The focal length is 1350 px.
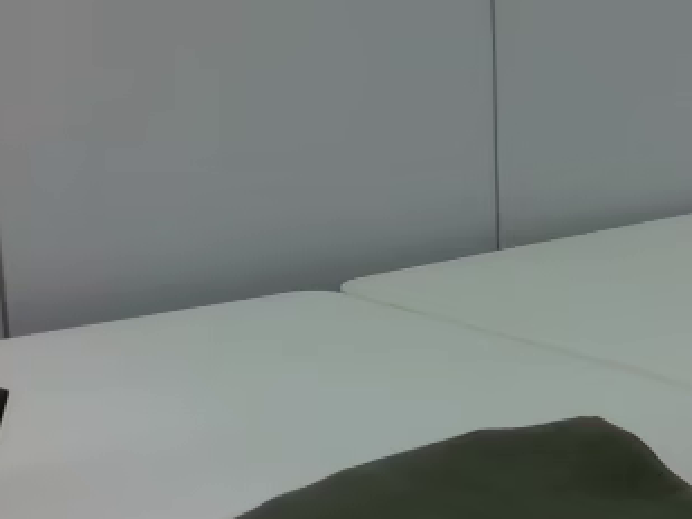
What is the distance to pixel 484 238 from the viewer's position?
1064 mm

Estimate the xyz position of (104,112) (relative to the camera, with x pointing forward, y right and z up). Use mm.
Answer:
(905, -160, 97)

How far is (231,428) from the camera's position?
2.107ft

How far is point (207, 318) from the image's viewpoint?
2.833 ft

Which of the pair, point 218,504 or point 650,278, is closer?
point 218,504

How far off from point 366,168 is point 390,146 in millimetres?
27

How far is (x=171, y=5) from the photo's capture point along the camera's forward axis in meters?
0.915

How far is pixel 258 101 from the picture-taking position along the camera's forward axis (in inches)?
37.64

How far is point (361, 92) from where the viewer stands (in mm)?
994

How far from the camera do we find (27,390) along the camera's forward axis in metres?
0.725

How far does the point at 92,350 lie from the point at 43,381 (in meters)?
0.063

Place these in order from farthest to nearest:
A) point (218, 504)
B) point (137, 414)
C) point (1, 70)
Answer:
1. point (1, 70)
2. point (137, 414)
3. point (218, 504)

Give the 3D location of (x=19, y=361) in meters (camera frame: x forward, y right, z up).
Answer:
(0.783, -0.186, -0.058)

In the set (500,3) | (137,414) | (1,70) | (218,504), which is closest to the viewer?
(218,504)

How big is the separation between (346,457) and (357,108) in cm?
44.7

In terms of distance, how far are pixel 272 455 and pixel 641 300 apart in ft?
1.110

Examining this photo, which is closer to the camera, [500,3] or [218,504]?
[218,504]

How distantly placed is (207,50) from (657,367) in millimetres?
400

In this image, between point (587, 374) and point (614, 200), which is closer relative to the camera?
point (587, 374)

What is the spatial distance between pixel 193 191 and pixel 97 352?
180 millimetres

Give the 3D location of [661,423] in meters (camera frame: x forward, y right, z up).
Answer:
(0.612, 0.143, -0.075)

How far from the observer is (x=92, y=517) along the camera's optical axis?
0.541 meters

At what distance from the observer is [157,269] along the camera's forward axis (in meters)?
0.938
